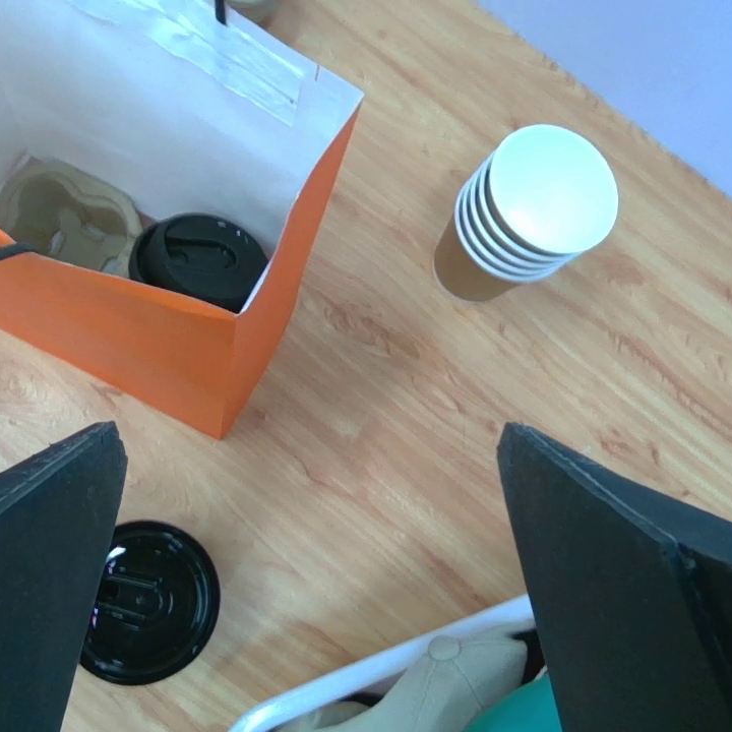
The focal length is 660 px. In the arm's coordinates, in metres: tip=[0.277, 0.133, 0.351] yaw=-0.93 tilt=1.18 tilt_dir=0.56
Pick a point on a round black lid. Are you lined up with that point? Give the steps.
Round black lid: pixel (157, 593)
Where the gripper would land, going straight down: (227, 523)
Error right in the picture: about -0.043 m
Error up in the picture: about -0.044 m
Picture right, in the arm's axes = (cos(yaw), sin(yaw)) = (cos(-0.93), sin(-0.93)) = (0.598, -0.802)
Picture up, in the arm's axes = (-sin(yaw), cos(yaw)) = (0.802, 0.598)
Move = error right * picture right + error up * picture up = -0.043 * (0.598, -0.802) + (-0.044) * (0.802, 0.598) = (-0.061, 0.008) m
New position = tip + move = (0.277, 0.133) + (-0.061, 0.008) = (0.216, 0.141) m
Distance to move = sqrt((-0.061)^2 + 0.008^2) = 0.062 m
Lined up (within 0.02 m)? 0.062 >= 0.02, so no
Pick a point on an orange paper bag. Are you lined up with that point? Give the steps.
Orange paper bag: pixel (121, 87)
Where the gripper would land, going straight down: (227, 523)
Error right in the picture: about -0.073 m
Error up in the picture: about 0.214 m
Picture right, in the arm's axes = (cos(yaw), sin(yaw)) = (cos(-0.93), sin(-0.93)) = (0.598, -0.802)
Picture up, in the arm's axes = (-sin(yaw), cos(yaw)) = (0.802, 0.598)
Move = error right * picture right + error up * picture up = -0.073 * (0.598, -0.802) + 0.214 * (0.802, 0.598) = (0.128, 0.187) m
New position = tip + move = (0.277, 0.133) + (0.128, 0.187) = (0.405, 0.320) m
Distance to move = sqrt(0.128^2 + 0.187^2) = 0.227 m
Lined up (within 0.02 m)? 0.227 >= 0.02, so no
